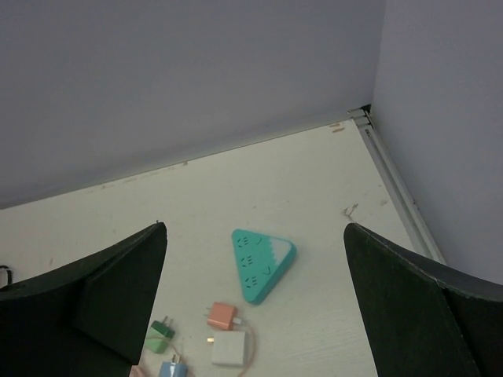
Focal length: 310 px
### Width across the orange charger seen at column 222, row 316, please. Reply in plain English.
The span of the orange charger seen at column 222, row 316 from edge to edge is 4.7 centimeters.

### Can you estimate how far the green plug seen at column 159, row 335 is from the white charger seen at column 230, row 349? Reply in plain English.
The white charger seen at column 230, row 349 and the green plug seen at column 159, row 335 sit about 13.7 centimeters from each other.

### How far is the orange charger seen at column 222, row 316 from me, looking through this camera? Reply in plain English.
The distance between the lens and the orange charger seen at column 222, row 316 is 55.3 centimeters.

